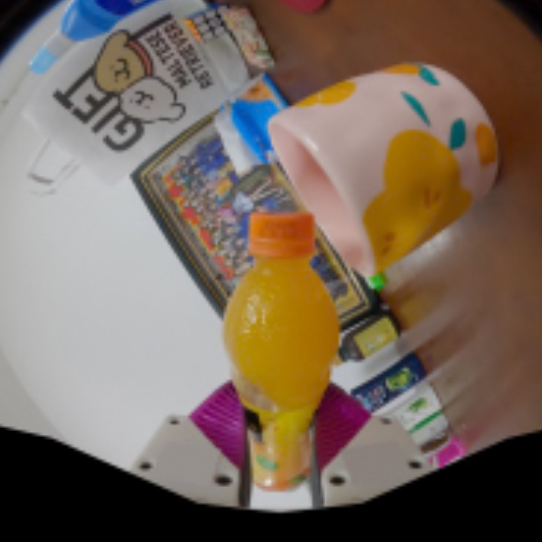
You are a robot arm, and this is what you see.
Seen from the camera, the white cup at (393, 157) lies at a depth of 7.4 cm.
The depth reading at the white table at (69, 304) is 70.3 cm.
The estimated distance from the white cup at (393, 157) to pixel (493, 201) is 9.1 cm.
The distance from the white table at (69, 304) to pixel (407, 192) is 100.9 cm.
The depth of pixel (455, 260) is 18.2 cm.
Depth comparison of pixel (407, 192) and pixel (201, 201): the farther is pixel (201, 201).
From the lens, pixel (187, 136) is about 52.1 cm away.
